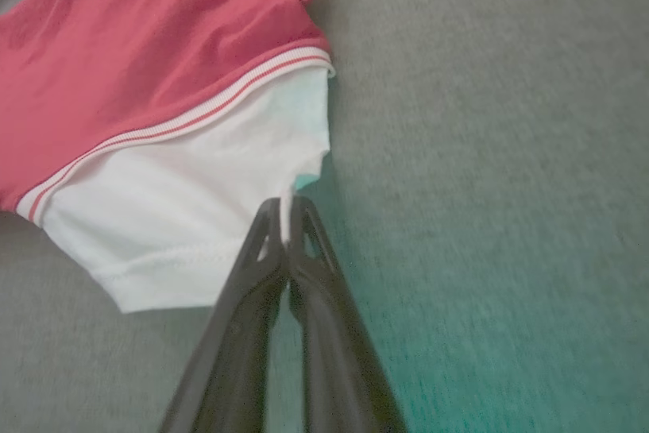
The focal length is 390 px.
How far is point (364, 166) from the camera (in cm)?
14.8
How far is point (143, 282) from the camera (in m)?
0.141
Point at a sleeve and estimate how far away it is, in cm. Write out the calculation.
Pixel: (185, 194)
Opposite edges: (79, 264), (326, 153)
Apparent size = sqrt((326 - 79)^2 + (264 - 153)^2) = 271 px
Real size: about 10.6 cm
Depth = focal length * real size / apparent size = 390 * 10.6 / 271 = 15.3 cm
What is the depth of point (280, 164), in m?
0.149
